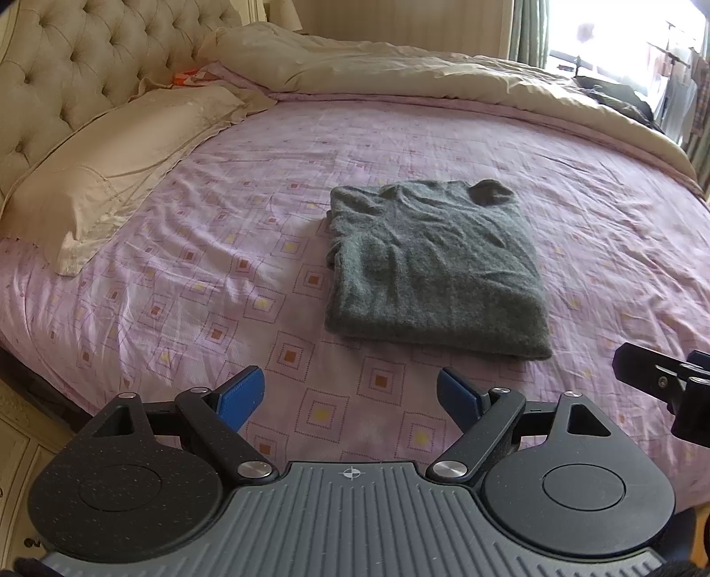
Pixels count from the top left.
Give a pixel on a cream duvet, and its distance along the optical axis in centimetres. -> column 400, row 75, 71.5 cm
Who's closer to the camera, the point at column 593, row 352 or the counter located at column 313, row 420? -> Counter not visible
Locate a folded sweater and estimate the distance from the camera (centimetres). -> column 433, row 266, 27.4 cm
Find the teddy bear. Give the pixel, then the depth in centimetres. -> No teddy bear in this image
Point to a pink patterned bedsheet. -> column 248, row 186
